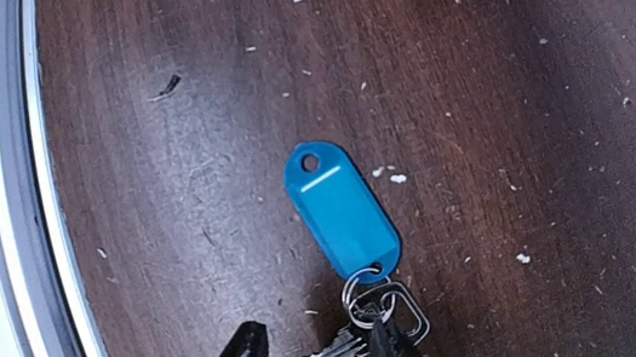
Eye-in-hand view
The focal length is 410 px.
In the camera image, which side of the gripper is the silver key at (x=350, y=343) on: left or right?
right
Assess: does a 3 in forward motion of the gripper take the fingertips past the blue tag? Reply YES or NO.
YES
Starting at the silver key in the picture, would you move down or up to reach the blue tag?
up
